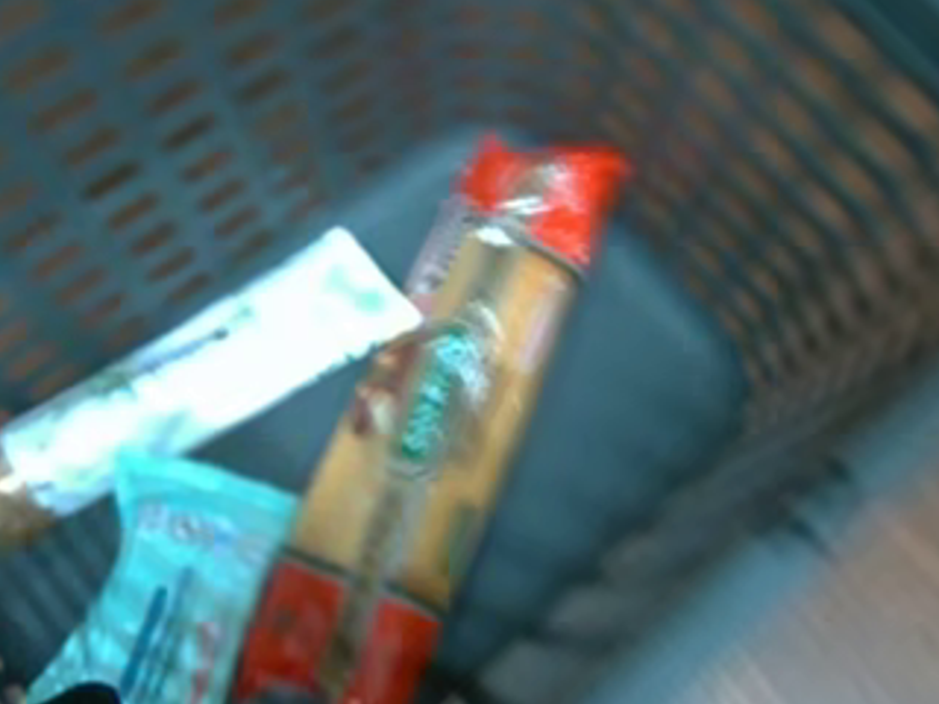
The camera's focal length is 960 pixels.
The depth of the snack bag at [403, 488] is 17.1 inches.
For the snack bag at [403, 488], the width is 3.0 inches.
A ruler laid along the snack bag at [403, 488] would read about 10.8 inches.
The basket at [39, 89] sits 12.5 inches from the camera.
